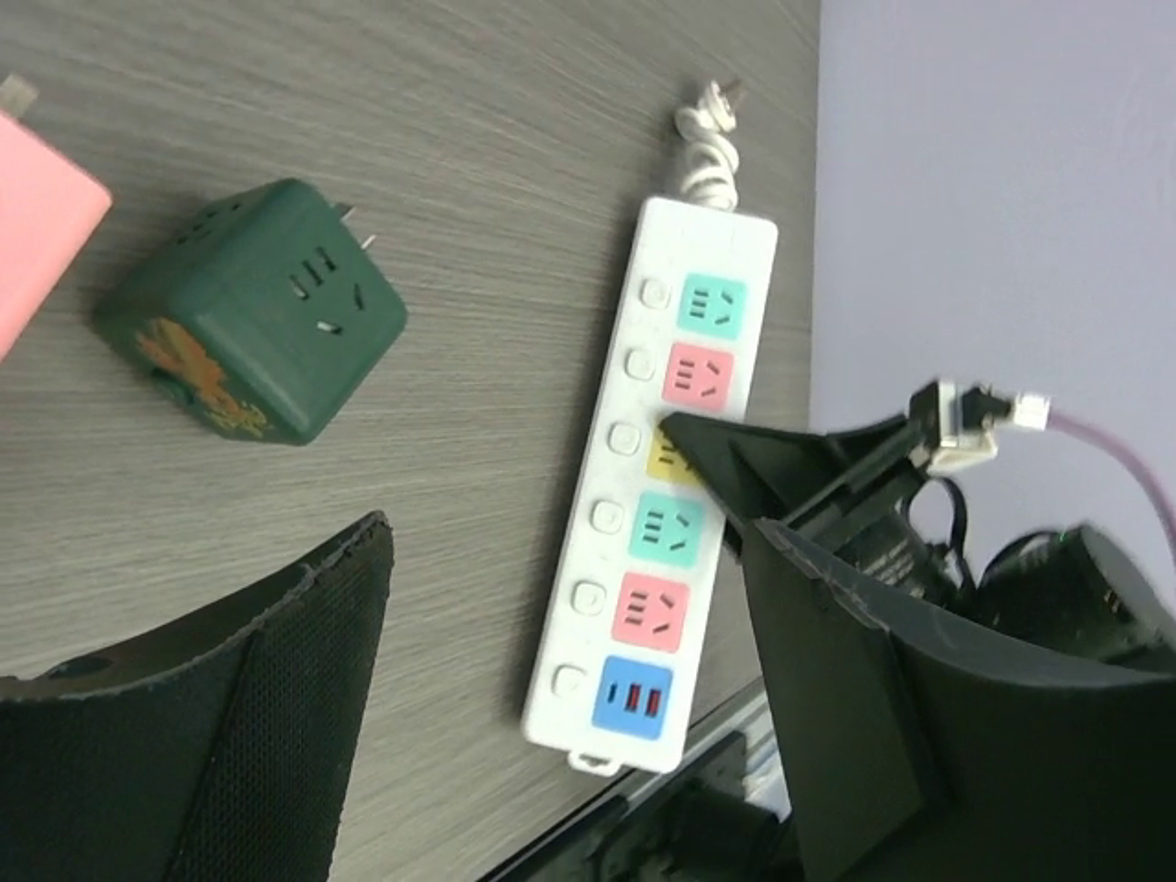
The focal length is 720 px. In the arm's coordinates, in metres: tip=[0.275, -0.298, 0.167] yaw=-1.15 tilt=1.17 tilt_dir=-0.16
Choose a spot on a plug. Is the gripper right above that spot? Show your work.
Plug: at (263, 313)
Going straight down, the gripper lands at: (217, 501)
Error right in the picture ≈ -0.017 m, after correcting for the viewing angle (in raw pixels, the point is right of the landing spot)
Error up in the picture ≈ 0.053 m
Picture right, in the arm's axes = (cos(yaw), sin(yaw)) = (cos(-1.15), sin(-1.15)) = (0.408, -0.913)
Picture up, in the arm's axes = (-sin(yaw), cos(yaw)) = (0.913, 0.408)
Move = error right · picture right + error up · picture up = -0.017 · (0.408, -0.913) + 0.053 · (0.913, 0.408) = (0.041, 0.037) m
New position = tip + move = (0.275, -0.298) + (0.041, 0.037) = (0.316, -0.261) m
Length of the move = √(0.041² + 0.037²) = 0.055 m
Lined up (within 0.02 m)? 0.055 ≥ 0.02, so no
